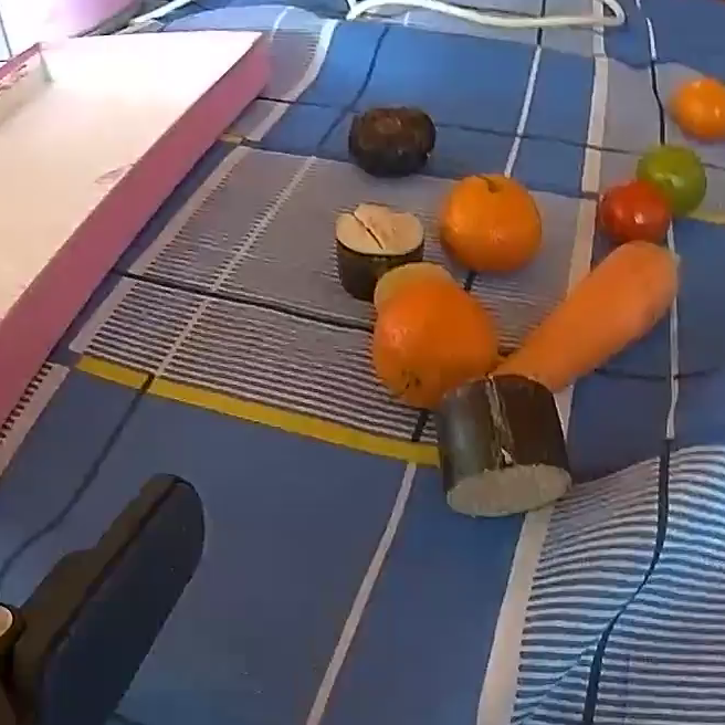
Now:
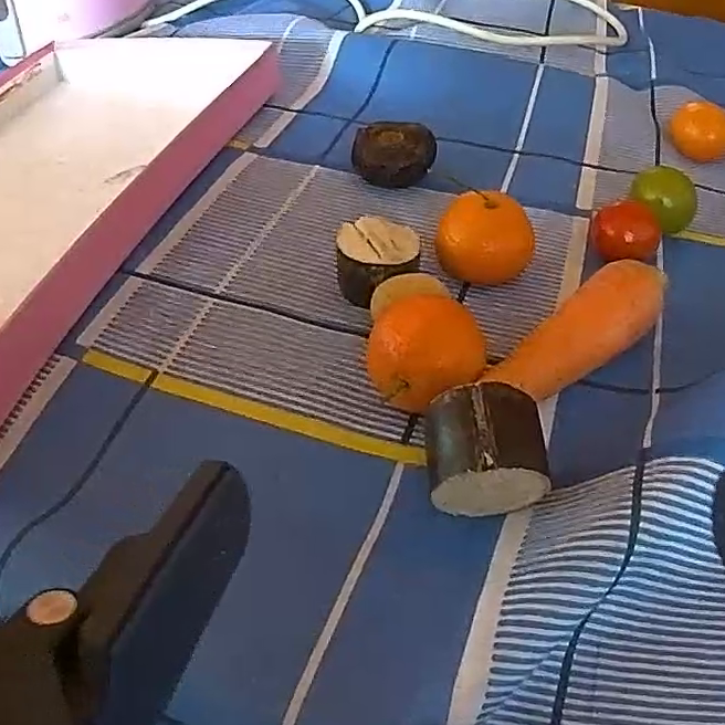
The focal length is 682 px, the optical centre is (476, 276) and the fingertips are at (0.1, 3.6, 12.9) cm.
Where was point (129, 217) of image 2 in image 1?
[120, 215]
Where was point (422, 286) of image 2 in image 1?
[427, 276]
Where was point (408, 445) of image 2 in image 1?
[419, 444]
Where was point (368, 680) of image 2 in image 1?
[387, 695]
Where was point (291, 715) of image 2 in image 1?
out of view
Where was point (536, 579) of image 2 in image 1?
[561, 582]
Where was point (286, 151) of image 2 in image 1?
[281, 143]
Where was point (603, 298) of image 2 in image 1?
[616, 283]
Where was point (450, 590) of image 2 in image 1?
[470, 596]
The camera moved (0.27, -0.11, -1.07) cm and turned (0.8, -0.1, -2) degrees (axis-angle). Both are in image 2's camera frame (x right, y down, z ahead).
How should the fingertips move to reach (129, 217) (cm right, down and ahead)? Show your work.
Match in image 1: (120, 215)
Lens distortion: too large to triangulate
Depth by eye ≈ 25.9 cm
Right of the camera ≈ -14.6 cm
Down from the camera ≈ -2.5 cm
Offset = (right, down, depth) − fingertips = (-14.6, -2.5, 25.9) − (0.1, 3.6, 12.9) = (-14.7, -6.1, 13.0) cm
Between the fingers? no
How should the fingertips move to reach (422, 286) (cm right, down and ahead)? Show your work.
Match in image 1: (427, 276)
Lens distortion: small
With the camera's turn undone = (427, 276) rotated by (-0.8, 0.1, 2) degrees = (428, 284)
Disparity in x = 428 − 422 = 6 px, too small to triangulate
Depth by eye ≈ 24.1 cm
Right of the camera = (x − centre x) × depth ÷ focal length = (422 − 476) × 24.1 ÷ 682 = -1.9 cm
Down from the camera = (y − centre y) × depth ÷ focal length = (286 − 276) × 24.1 ÷ 682 = 0.4 cm
Offset = (right, down, depth) − fingertips = (-1.9, 0.4, 24.1) − (0.1, 3.6, 12.9) = (-2.0, -3.2, 11.2) cm
Between the fingers? no
